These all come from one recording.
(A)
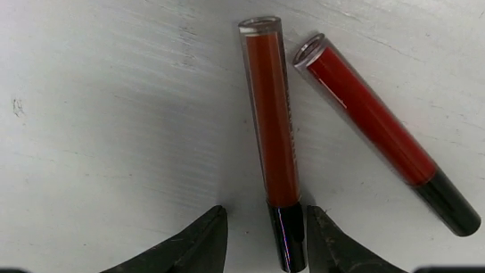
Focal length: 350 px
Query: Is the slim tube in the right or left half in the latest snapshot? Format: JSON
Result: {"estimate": "right"}
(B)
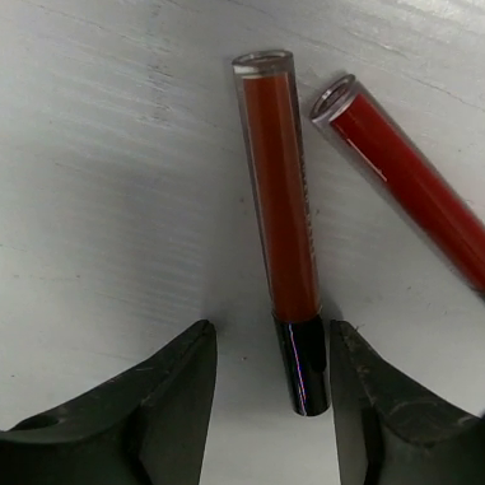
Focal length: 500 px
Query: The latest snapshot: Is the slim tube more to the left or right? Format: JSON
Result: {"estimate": "right"}
